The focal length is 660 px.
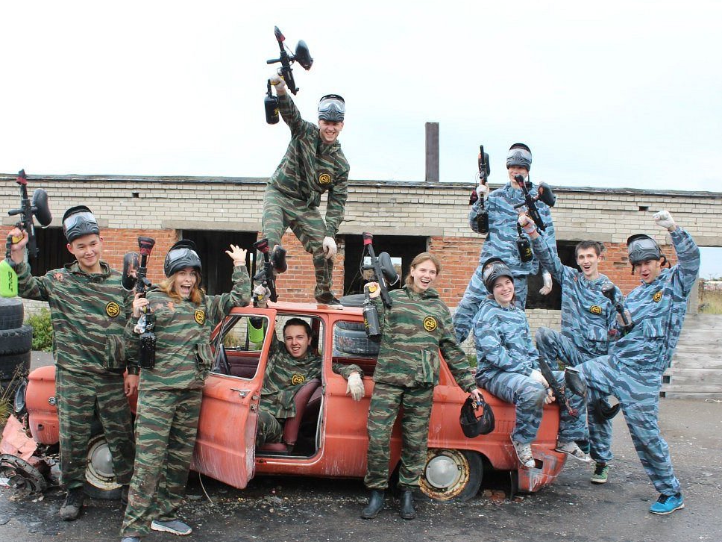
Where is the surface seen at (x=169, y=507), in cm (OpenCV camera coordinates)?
(-128, 158, 440)

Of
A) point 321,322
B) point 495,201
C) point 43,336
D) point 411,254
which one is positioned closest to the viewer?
point 321,322

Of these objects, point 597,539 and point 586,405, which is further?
point 586,405

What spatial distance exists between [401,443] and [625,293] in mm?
9340

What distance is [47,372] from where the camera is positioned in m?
4.92

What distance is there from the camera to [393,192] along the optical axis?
42.8 feet

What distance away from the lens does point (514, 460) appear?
16.6 feet

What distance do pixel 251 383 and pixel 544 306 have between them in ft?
48.2

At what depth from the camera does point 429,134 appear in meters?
16.2

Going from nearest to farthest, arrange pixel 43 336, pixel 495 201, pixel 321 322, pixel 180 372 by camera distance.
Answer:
pixel 180 372
pixel 321 322
pixel 495 201
pixel 43 336

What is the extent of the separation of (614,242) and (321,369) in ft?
31.9

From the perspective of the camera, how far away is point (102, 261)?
4.69m

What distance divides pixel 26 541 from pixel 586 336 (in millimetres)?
4517

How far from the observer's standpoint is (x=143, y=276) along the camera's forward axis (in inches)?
166

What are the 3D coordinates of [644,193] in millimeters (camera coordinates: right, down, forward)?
(5653, -1536, 13237)

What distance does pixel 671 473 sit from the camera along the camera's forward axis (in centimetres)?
520

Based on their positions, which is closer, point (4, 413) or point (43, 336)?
point (4, 413)

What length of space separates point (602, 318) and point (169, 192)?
978 centimetres

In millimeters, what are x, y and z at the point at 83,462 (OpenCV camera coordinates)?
(-1912, 1316, 4545)

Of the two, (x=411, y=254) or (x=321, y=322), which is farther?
(x=411, y=254)

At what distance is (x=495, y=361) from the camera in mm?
5100

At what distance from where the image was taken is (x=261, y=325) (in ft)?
17.3

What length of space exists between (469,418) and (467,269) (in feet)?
27.2
